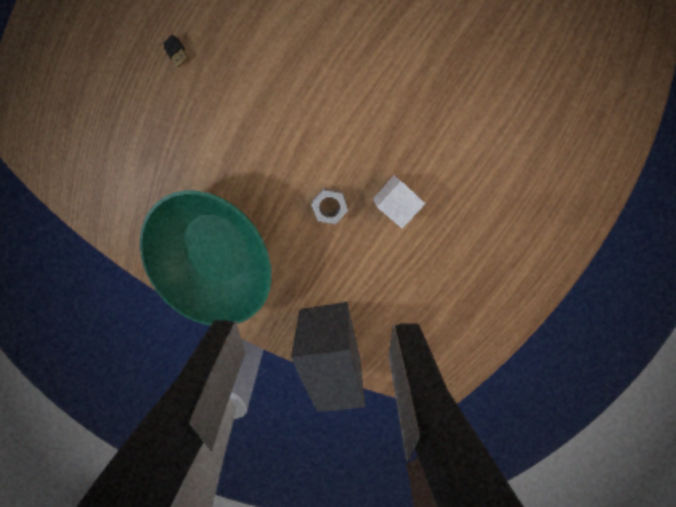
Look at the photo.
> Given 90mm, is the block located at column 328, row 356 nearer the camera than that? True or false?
false
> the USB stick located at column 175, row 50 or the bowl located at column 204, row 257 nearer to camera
USB stick
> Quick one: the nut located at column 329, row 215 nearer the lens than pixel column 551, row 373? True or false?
true
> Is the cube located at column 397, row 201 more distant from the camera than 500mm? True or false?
false
